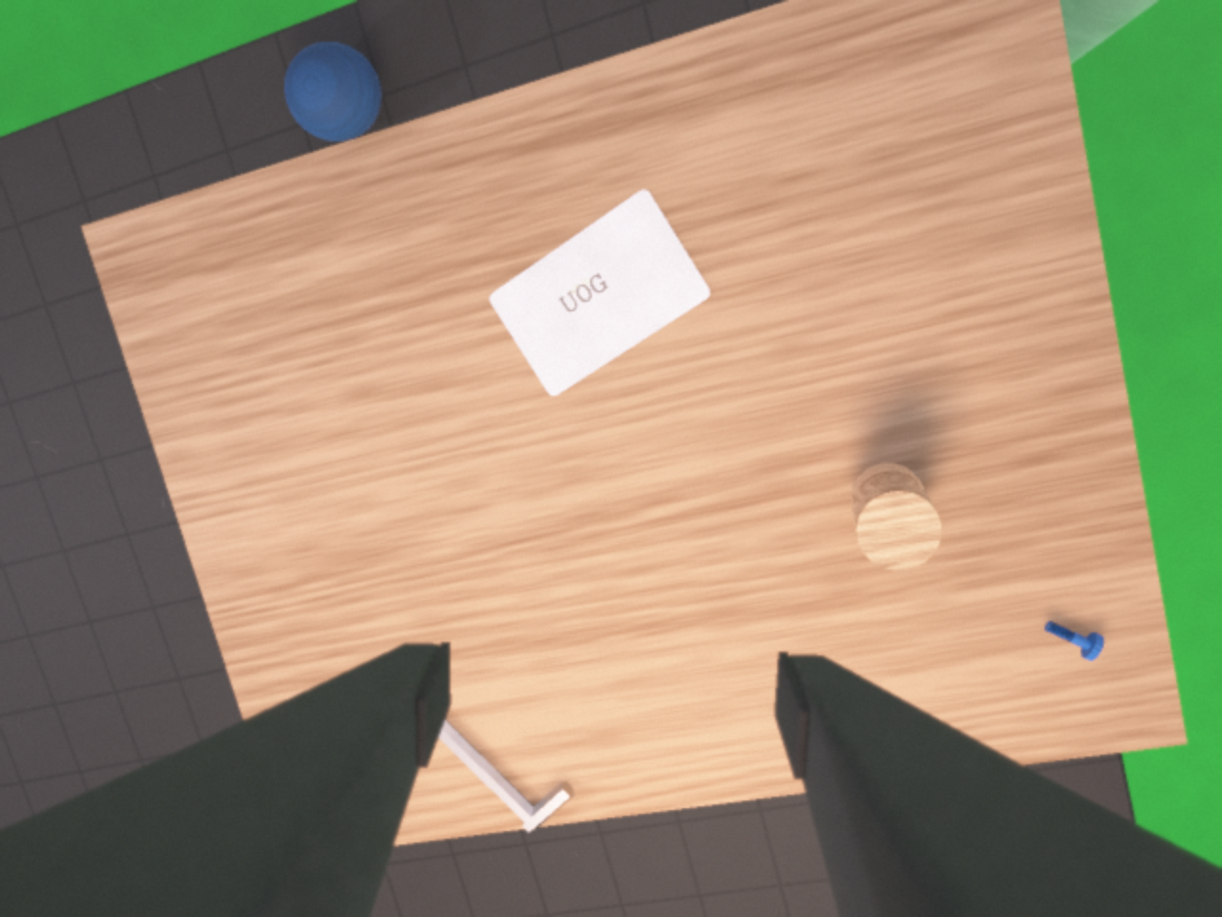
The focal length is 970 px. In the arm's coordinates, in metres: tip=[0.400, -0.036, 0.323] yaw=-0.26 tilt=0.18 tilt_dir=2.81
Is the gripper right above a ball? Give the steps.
Ball: at (333, 90)
Spot straight below the gripper: (742, 393)
Error right in the image ≈ -0.170 m
Error up in the image ≈ 0.121 m
Image right, in the arm's axes = (cos(yaw), sin(yaw)) = (cos(-0.26), sin(-0.26)) = (0.966, -0.257)
Image up, in the arm's axes = (-sin(yaw), cos(yaw)) = (0.257, 0.966)
Move = error right · image right + error up · image up = -0.170 · (0.966, -0.257) + 0.121 · (0.257, 0.966) = (-0.133, 0.161) m
New position = tip + move = (0.400, -0.036) + (-0.133, 0.161) = (0.267, 0.125) m
Distance to move = √((-0.133)² + 0.161²) = 0.209 m
Lined up (within 0.02 m)? 0.209 ≥ 0.02, so no
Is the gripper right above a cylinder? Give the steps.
Cylinder: at (894, 516)
Spot straight below the gripper: (742, 393)
Error right in the image ≈ 0.063 m
Error up in the image ≈ -0.037 m
Image right, in the arm's axes = (cos(yaw), sin(yaw)) = (cos(-0.26), sin(-0.26)) = (0.966, -0.257)
Image up, in the arm's axes = (-sin(yaw), cos(yaw)) = (0.257, 0.966)
Move = error right · image right + error up · image up = 0.063 · (0.966, -0.257) + (-0.037) · (0.257, 0.966) = (0.051, -0.052) m
New position = tip + move = (0.400, -0.036) + (0.051, -0.052) = (0.451, -0.088) m
Distance to move = √(0.051² + (-0.052)²) = 0.073 m
Lined up (within 0.02 m)? 0.073 ≥ 0.02, so no
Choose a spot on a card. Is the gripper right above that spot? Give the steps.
Card: at (600, 293)
Spot straight below the gripper: (742, 393)
Error right in the image ≈ -0.065 m
Error up in the image ≈ 0.042 m
Image right, in the arm's axes = (cos(yaw), sin(yaw)) = (cos(-0.26), sin(-0.26)) = (0.966, -0.257)
Image up, in the arm's axes = (-sin(yaw), cos(yaw)) = (0.257, 0.966)
Move = error right · image right + error up · image up = -0.065 · (0.966, -0.257) + 0.042 · (0.257, 0.966) = (-0.052, 0.057) m
New position = tip + move = (0.400, -0.036) + (-0.052, 0.057) = (0.348, 0.021) m
Distance to move = √((-0.052)² + 0.057²) = 0.077 m
Lined up (within 0.02 m)? 0.077 ≥ 0.02, so no
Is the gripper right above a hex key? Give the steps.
Hex key: at (505, 786)
Spot straight below the gripper: (742, 393)
Error right in the image ≈ -0.107 m
Error up in the image ≈ -0.199 m
Image right, in the arm's axes = (cos(yaw), sin(yaw)) = (cos(-0.26), sin(-0.26)) = (0.966, -0.257)
Image up, in the arm's axes = (-sin(yaw), cos(yaw)) = (0.257, 0.966)
Move = error right · image right + error up · image up = -0.107 · (0.966, -0.257) + (-0.199) · (0.257, 0.966) = (-0.155, -0.165) m
New position = tip + move = (0.400, -0.036) + (-0.155, -0.165) = (0.245, -0.201) m
Distance to move = √((-0.155)² + (-0.165)²) = 0.226 m
Lined up (within 0.02 m)? 0.226 ≥ 0.02, so no
